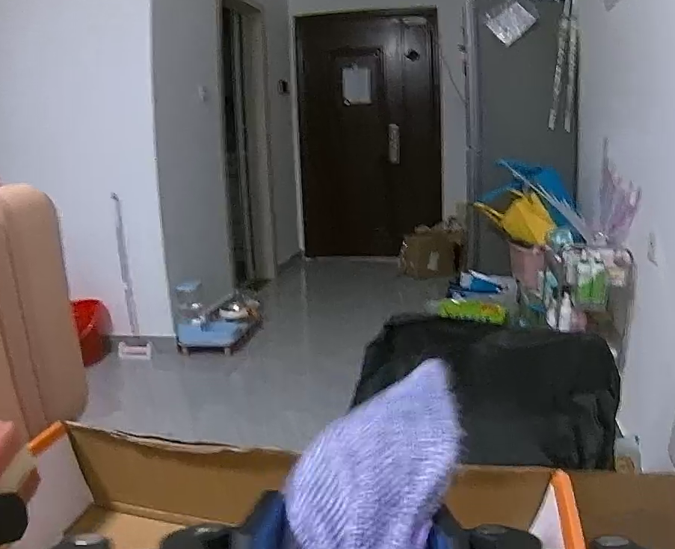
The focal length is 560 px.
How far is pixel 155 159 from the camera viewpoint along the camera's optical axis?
8.427 ft

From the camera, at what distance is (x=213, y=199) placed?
3246mm

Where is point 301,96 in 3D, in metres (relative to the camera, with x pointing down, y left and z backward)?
(-1.516, 0.304, -4.565)

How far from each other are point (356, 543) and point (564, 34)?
2881 mm

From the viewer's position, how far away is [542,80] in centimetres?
254.0

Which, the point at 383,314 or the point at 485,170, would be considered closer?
the point at 485,170

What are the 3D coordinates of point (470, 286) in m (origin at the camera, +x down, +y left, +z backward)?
(0.051, -0.653, -2.699)

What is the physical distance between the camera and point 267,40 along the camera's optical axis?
3976mm

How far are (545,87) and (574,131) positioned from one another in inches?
10.23

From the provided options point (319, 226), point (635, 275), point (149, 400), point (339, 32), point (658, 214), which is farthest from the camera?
point (319, 226)

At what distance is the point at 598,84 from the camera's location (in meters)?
2.105

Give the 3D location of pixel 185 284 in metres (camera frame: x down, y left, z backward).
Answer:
(0.039, 0.802, -2.887)

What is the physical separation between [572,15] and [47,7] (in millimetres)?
2676

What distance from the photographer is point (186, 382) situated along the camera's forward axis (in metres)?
2.546

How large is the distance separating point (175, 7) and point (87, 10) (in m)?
0.463

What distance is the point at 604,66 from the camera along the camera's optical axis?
6.478 ft

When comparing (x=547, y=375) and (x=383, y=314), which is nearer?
(x=547, y=375)

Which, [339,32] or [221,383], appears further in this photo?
[339,32]

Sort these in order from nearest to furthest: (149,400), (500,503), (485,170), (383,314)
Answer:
(500,503)
(149,400)
(485,170)
(383,314)

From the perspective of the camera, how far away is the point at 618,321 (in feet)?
5.649

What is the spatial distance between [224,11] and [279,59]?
35.13 inches

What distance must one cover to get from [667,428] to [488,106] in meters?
1.856

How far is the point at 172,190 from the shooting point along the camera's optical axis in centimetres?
275.4
